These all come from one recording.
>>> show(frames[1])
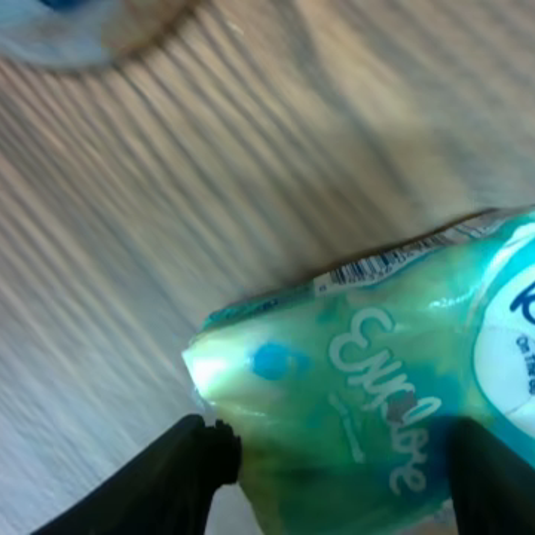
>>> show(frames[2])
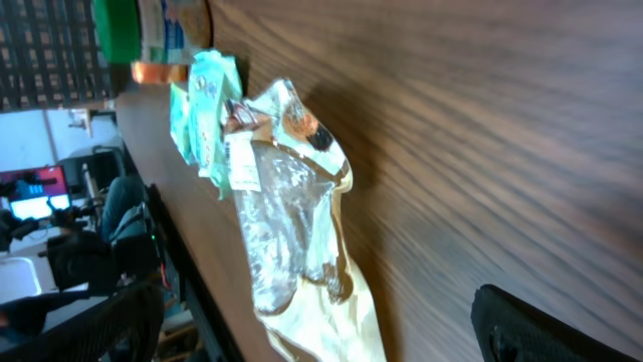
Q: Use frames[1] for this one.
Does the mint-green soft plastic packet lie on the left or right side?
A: right
